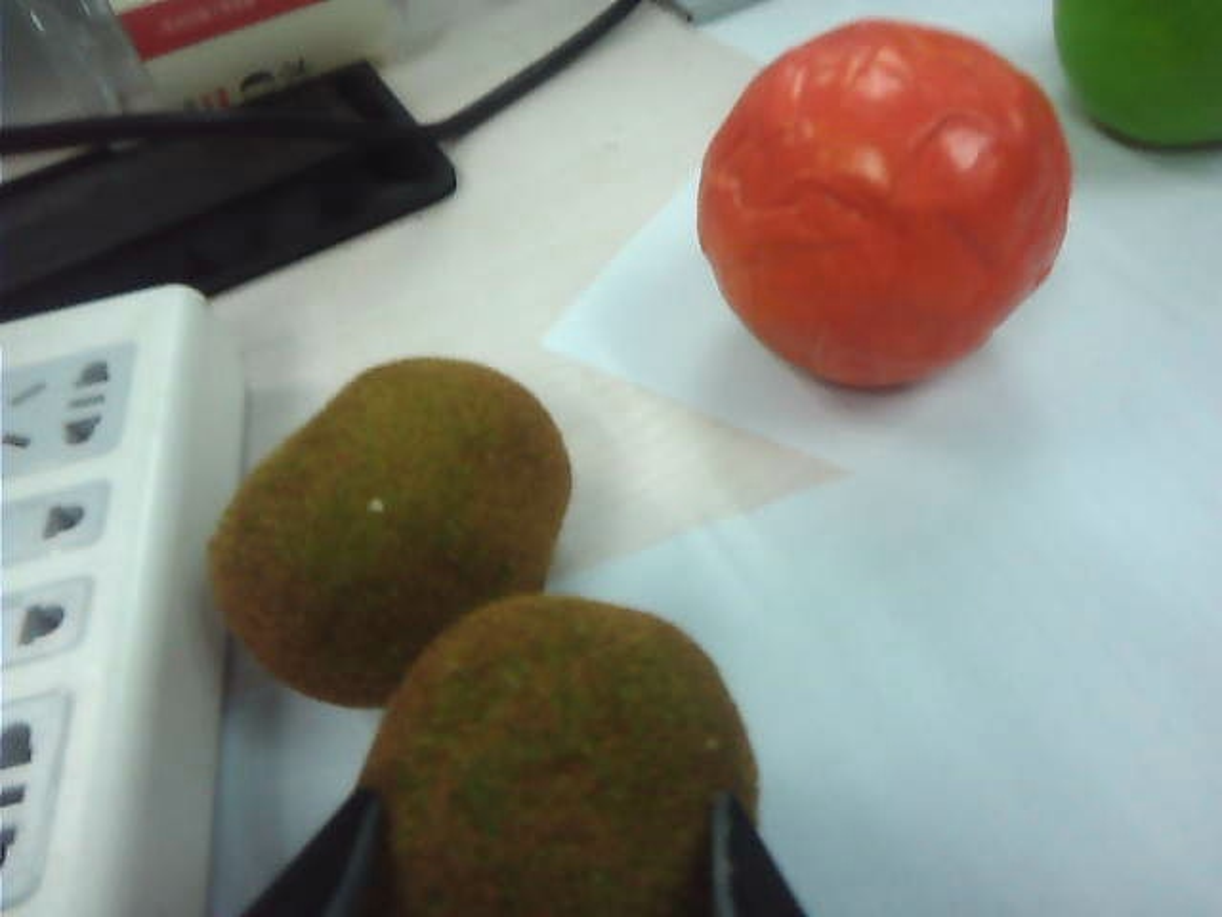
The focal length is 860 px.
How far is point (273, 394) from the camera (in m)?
0.235
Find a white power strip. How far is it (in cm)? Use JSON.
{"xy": [121, 402], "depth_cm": 18.9}
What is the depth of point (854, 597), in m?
0.179
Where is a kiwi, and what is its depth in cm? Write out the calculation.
Pixel: (413, 505)
Opposite edges: (238, 635), (546, 412)
Size in pixels = sqrt((546 - 238)^2 + (635 - 412)^2) = 380 px
Real size: about 6.7 cm
Depth = focal length * real size / size in pixels = 860 * 6.7 / 380 = 15.2 cm
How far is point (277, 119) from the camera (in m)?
0.247
